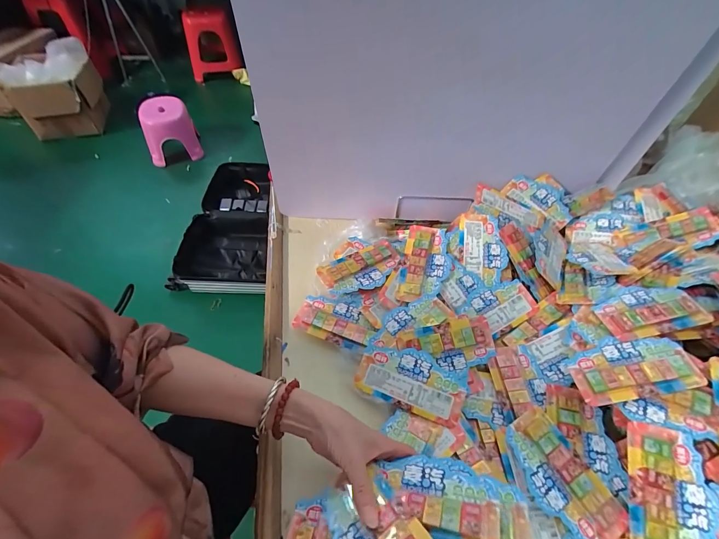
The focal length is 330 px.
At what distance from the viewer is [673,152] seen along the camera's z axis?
633mm

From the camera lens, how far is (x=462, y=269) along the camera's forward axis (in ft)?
1.84

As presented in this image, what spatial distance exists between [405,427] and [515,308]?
258mm

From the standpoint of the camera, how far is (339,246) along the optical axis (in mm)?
621

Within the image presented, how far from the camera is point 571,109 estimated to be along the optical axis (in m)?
0.49

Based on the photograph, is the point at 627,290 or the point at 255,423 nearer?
the point at 255,423

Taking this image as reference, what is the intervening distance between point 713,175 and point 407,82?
623 mm

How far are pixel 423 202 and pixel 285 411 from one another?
467 mm

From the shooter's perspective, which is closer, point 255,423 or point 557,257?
point 255,423

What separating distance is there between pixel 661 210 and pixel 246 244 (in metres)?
1.33

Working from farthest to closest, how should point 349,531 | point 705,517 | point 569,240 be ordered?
point 569,240 > point 705,517 > point 349,531

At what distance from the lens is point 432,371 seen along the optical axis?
46.1cm

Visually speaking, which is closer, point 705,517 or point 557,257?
point 705,517

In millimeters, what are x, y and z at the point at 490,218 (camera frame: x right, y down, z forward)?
(226, -88, 575)

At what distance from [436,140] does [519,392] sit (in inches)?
15.35

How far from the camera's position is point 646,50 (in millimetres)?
415

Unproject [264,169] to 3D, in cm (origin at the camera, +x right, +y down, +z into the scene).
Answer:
(-48.8, -51.0, 170.2)

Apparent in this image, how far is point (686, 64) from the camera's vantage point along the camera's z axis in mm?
443

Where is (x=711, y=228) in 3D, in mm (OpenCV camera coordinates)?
(600, -70, 568)

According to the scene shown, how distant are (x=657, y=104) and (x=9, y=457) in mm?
786

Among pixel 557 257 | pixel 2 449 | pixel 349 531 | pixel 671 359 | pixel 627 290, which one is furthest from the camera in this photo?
pixel 557 257

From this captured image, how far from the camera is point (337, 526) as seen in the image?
32.5cm

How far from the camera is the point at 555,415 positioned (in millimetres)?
437
